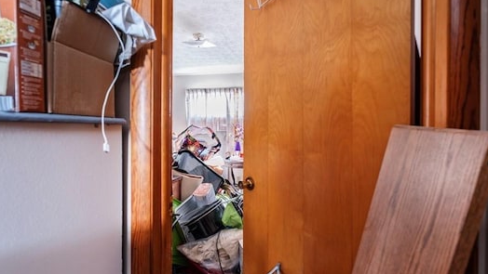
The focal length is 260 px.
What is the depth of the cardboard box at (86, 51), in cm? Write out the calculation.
Edge pixels: (78, 5), (59, 113)
True size ≈ 28.6 cm
Size in pixels = sqrt((78 - 59)^2 + (113 - 5)^2) = 110 px
Distance = focal length * true size / size in pixels = 260 * 28.6 / 110 = 67.6 cm
